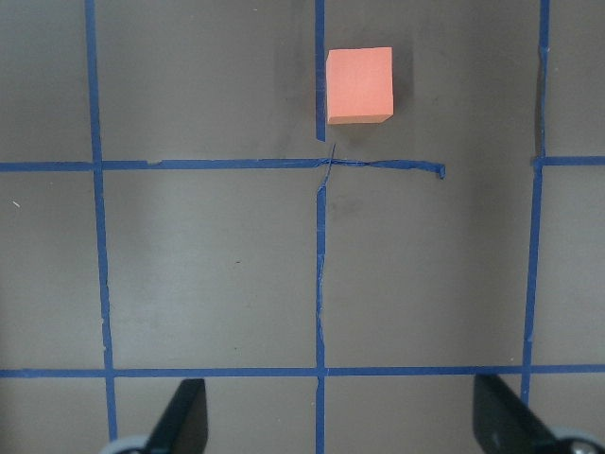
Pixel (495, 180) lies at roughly 47.8 cm from the camera.
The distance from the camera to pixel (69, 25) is 46.0 cm.
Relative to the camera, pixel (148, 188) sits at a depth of 48.0 cm.
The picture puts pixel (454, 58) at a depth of 46.3 cm.
